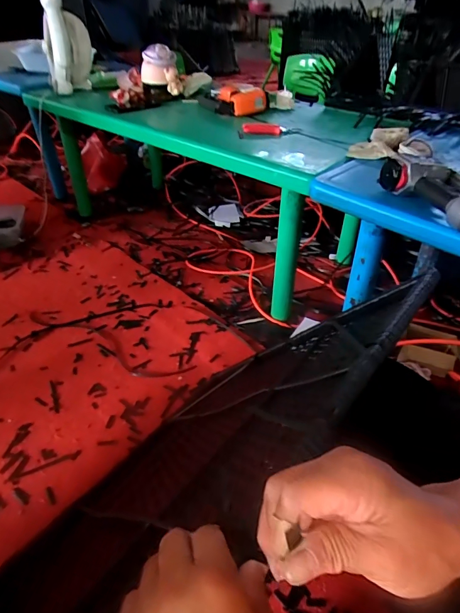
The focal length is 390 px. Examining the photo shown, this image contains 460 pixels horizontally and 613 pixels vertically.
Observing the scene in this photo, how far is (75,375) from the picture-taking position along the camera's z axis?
1028mm

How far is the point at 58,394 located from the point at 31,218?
3.424 feet

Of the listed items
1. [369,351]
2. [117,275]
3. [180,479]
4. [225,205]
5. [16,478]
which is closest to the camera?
[369,351]

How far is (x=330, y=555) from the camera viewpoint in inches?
7.61

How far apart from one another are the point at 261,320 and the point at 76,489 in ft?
2.10

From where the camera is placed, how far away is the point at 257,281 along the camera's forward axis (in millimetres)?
1358

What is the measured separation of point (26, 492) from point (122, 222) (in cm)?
113.0

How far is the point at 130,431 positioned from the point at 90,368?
23.7cm

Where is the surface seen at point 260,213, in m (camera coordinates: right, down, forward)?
(0.132, -0.402, 1.695)

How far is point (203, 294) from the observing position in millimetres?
1295

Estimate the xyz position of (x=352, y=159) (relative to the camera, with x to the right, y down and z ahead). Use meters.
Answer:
(0.269, -0.325, 0.860)

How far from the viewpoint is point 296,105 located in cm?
124.9

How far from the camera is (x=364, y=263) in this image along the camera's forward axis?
0.83 m

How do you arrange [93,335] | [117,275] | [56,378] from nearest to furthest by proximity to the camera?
[56,378] < [93,335] < [117,275]

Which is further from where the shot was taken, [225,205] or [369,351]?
[225,205]

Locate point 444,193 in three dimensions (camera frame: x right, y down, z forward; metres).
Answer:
(0.357, -0.189, 0.650)

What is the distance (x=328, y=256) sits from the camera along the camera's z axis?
149.8 cm

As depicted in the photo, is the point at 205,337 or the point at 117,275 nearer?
the point at 205,337

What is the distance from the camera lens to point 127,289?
4.277 feet

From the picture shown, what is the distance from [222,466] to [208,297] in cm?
88.3

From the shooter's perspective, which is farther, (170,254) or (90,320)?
(170,254)

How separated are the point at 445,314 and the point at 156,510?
1.05 metres

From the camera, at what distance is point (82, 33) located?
132.7 cm
